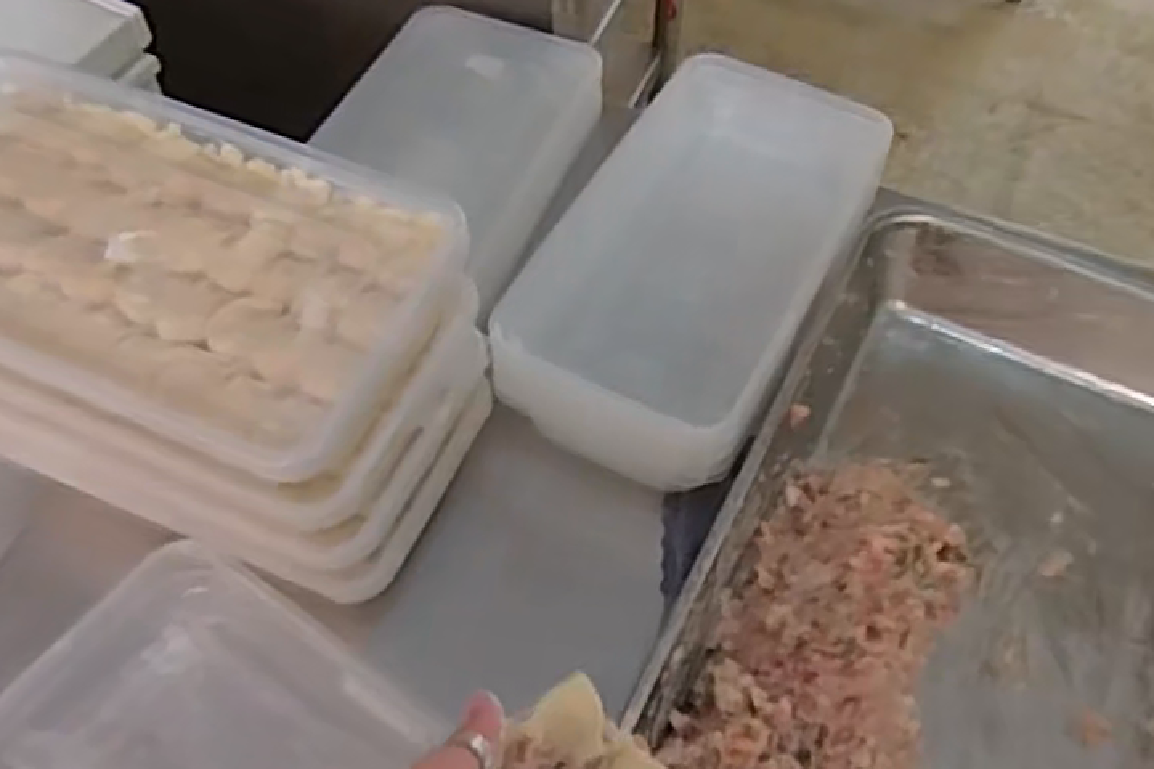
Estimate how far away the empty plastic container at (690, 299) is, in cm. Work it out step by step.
Edges: (784, 75), (580, 457)
True size ≈ 30.1 cm
Size in pixels = √((784 - 580)² + (457 - 75)²) = 433 px
Focal length ≈ 1070 px
Depth = focal length × true size / size in pixels = 1070 × 30.1 / 433 = 74.4 cm
